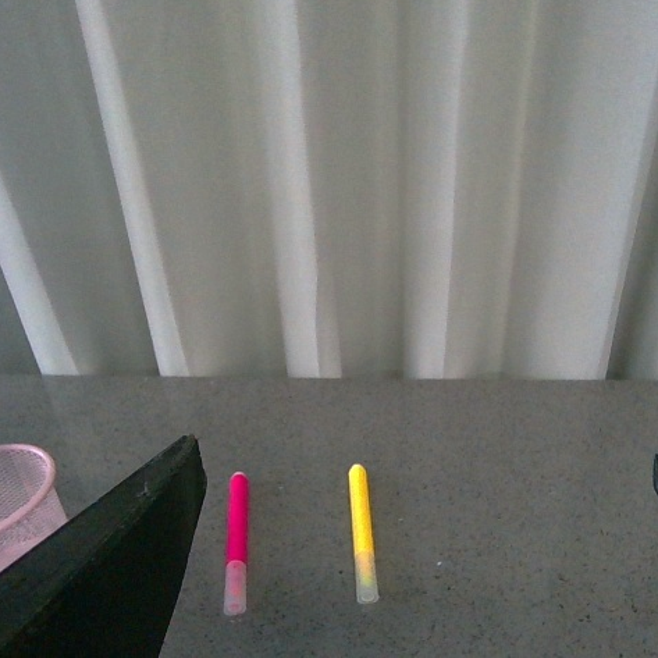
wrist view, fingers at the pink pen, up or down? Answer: Down
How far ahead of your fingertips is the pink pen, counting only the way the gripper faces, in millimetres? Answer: Roughly 250 mm
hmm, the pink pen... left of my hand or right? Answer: Left
